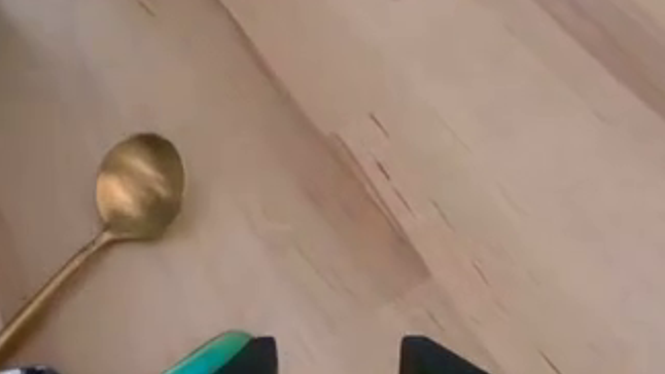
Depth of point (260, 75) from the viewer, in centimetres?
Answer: 28.6 cm
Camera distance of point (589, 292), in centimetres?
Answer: 22.5 cm
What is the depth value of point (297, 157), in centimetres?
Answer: 26.1 cm
